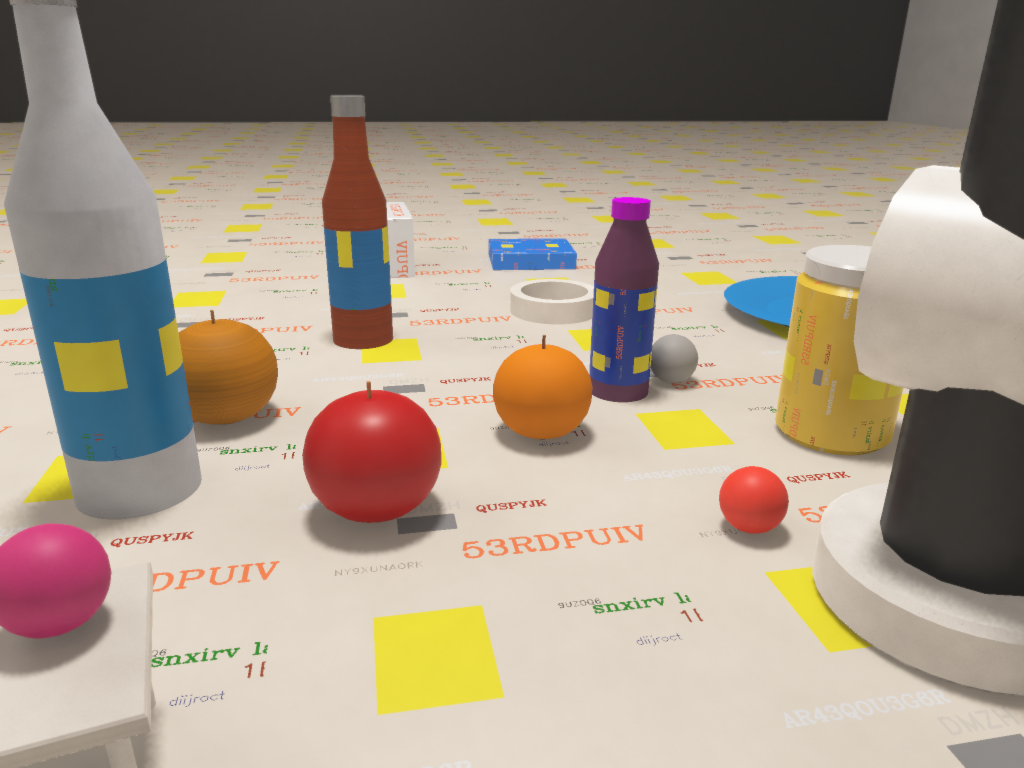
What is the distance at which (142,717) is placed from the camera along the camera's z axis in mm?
246

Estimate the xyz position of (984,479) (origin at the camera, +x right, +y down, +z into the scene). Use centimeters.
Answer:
(20.9, 4.2, 34.2)

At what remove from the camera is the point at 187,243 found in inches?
46.64

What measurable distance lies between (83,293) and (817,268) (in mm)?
457

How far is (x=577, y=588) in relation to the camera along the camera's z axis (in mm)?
414

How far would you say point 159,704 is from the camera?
337 mm

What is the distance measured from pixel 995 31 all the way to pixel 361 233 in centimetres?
52.2

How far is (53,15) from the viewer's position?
0.390 meters

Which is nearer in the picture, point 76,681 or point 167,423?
point 76,681

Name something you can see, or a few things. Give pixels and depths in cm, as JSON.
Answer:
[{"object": "box", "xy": [532, 254], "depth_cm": 104.7}, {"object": "ball", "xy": [753, 499], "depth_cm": 44.4}]

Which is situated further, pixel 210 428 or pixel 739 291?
pixel 739 291

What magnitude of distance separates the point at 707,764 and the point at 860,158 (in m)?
2.475

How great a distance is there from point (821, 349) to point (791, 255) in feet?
2.199

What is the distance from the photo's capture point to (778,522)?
0.450m

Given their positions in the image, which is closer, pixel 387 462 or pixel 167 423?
pixel 387 462

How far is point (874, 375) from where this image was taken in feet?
1.221

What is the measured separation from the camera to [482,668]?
35.9cm

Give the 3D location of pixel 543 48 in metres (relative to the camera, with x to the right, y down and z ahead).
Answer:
(0.149, -1.591, 3.669)
